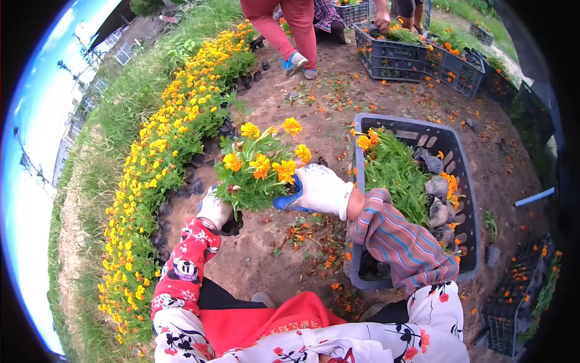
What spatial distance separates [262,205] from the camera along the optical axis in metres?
0.318

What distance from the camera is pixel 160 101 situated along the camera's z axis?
1.139 meters

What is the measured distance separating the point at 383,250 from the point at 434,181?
1.026ft

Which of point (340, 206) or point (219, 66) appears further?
point (219, 66)

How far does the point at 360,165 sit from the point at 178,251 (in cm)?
44.1

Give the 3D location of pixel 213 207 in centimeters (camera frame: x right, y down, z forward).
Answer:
(-15.8, 3.3, 37.5)

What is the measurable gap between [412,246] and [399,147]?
1.134 ft

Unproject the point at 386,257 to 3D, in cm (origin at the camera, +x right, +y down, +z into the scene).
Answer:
(16.1, 10.6, 25.5)

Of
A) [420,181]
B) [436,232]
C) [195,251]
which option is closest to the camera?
[195,251]

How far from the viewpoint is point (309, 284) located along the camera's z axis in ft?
1.904

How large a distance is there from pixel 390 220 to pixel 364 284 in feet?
0.506

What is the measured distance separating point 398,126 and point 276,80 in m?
0.922

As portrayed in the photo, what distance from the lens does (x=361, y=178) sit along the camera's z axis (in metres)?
0.396

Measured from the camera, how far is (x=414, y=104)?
0.749m

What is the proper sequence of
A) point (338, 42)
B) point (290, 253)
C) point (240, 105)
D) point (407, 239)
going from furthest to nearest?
1. point (338, 42)
2. point (240, 105)
3. point (290, 253)
4. point (407, 239)

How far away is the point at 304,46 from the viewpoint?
2.728 feet

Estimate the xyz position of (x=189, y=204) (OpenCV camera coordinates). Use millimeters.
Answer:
(-531, 65, 918)

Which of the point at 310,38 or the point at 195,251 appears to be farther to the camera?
the point at 310,38

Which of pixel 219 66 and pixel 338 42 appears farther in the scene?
pixel 338 42

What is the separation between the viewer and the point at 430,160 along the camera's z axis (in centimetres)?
41.2

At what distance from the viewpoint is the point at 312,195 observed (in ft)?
0.918

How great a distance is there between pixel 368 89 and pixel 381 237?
3.184 ft

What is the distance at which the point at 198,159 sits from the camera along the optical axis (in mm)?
878
